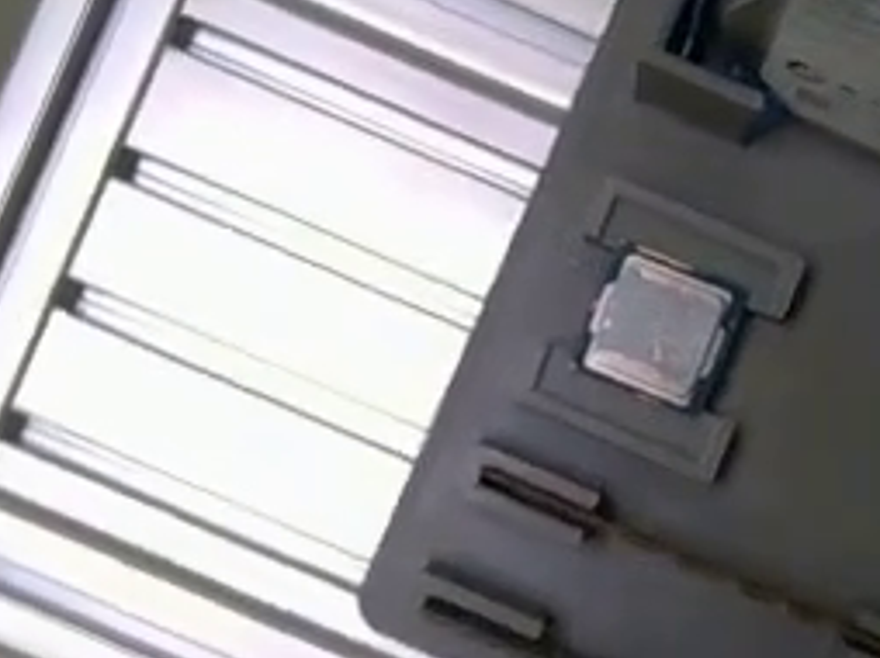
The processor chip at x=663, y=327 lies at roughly 356 mm from the camera.
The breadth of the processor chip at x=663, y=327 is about 34 mm.
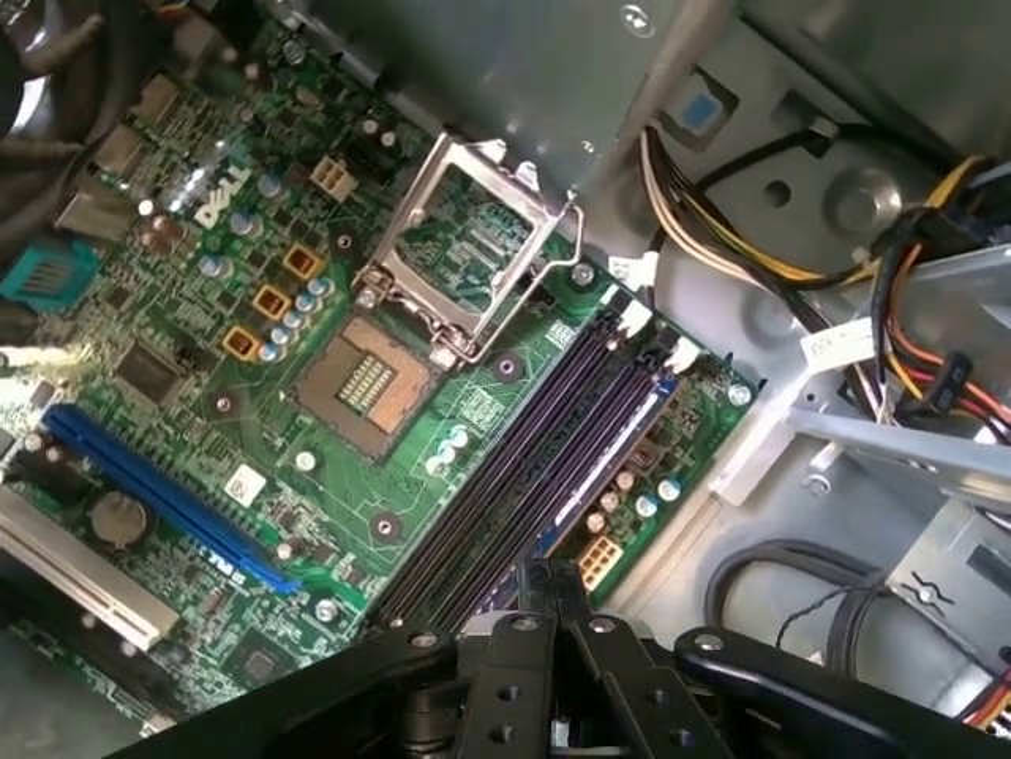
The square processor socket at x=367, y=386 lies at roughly 228 mm from the camera.
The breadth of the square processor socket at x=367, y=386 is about 40 mm.
